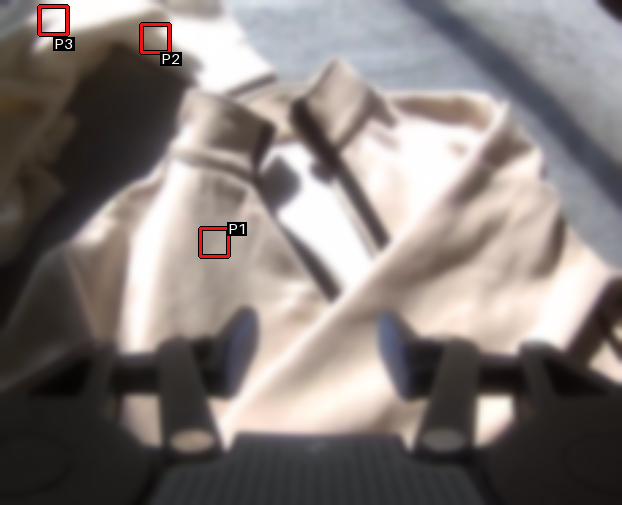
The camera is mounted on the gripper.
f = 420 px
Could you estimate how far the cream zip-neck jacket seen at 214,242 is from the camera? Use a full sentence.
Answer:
From where the picture was taken, the cream zip-neck jacket seen at 214,242 is about 301 mm away.
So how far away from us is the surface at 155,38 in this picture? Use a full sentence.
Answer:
The distance between the lens and the surface at 155,38 is 402 mm.
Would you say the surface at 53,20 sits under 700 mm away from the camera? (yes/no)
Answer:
yes
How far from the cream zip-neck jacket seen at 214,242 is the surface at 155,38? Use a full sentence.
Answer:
Taking depth into account, the surface at 155,38 and the cream zip-neck jacket seen at 214,242 are 266 mm apart.
